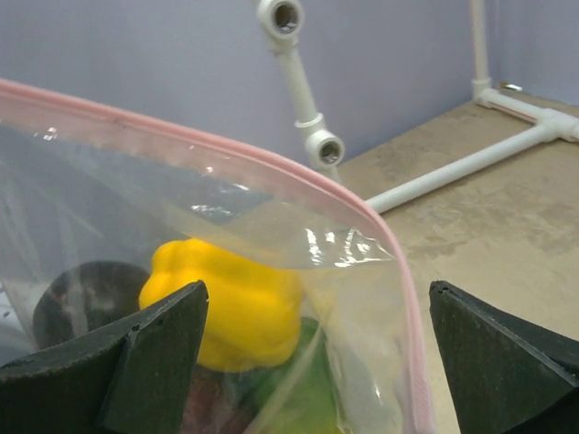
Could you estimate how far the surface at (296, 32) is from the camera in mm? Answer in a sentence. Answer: As far as I can tell, the surface at (296, 32) is 379 millimeters from the camera.
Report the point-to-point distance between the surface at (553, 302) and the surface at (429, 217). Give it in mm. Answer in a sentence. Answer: The surface at (553, 302) and the surface at (429, 217) are 193 millimeters apart.
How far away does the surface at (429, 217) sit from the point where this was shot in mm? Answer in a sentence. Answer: The z-distance from the camera to the surface at (429, 217) is 527 millimeters.
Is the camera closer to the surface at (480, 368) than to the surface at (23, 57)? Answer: Yep.
